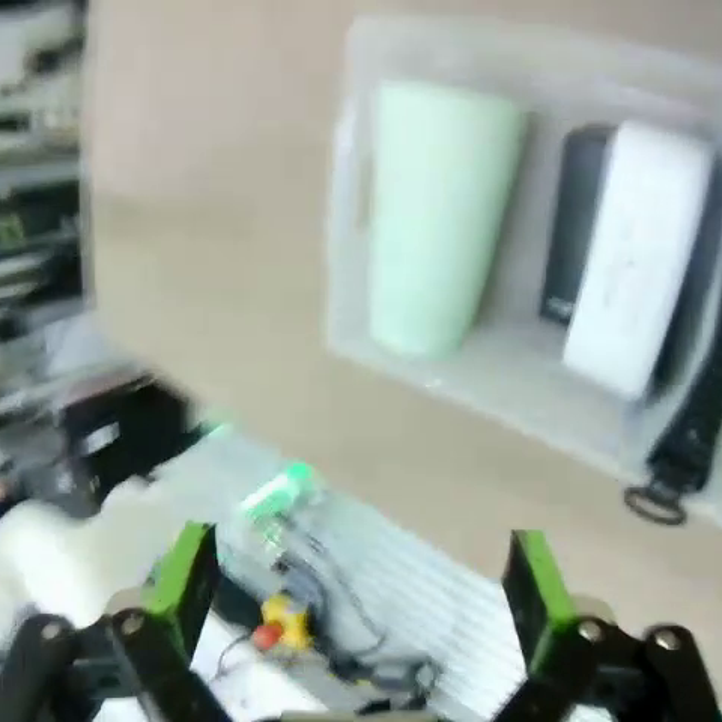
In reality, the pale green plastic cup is 76 mm wide.
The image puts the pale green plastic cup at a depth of 264 mm.
